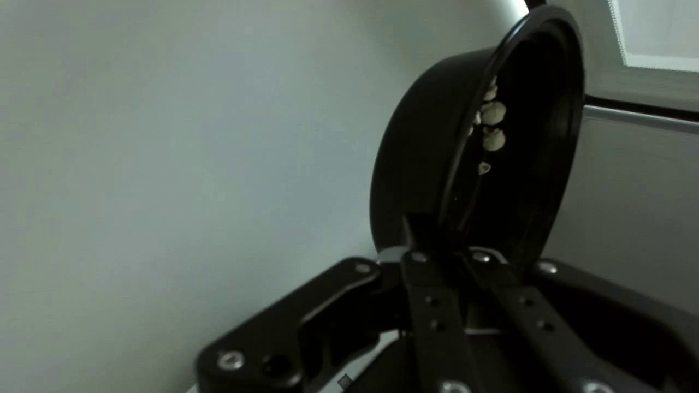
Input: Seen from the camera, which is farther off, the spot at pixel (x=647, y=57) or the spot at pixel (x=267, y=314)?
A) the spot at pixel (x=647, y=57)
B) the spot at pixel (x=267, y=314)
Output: A)
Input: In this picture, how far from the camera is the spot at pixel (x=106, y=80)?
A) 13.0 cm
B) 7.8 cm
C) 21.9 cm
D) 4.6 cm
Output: C)
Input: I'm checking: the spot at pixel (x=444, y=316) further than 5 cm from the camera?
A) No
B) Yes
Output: B)
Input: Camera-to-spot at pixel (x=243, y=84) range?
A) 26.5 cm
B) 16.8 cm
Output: A)
